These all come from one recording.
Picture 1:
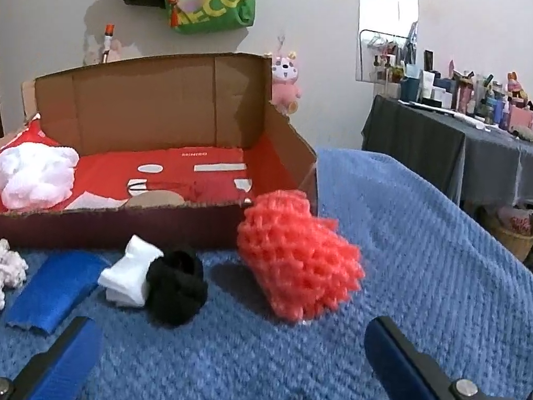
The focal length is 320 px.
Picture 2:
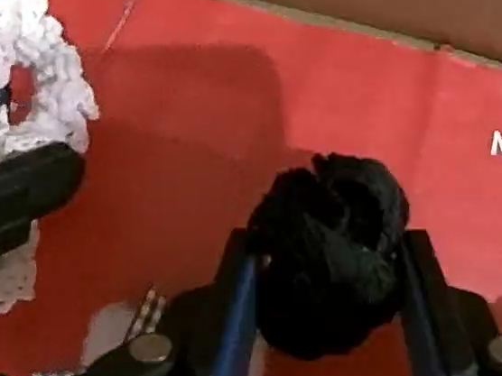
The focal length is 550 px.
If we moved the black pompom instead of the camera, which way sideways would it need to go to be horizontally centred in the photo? Left
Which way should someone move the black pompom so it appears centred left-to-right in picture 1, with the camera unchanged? Right
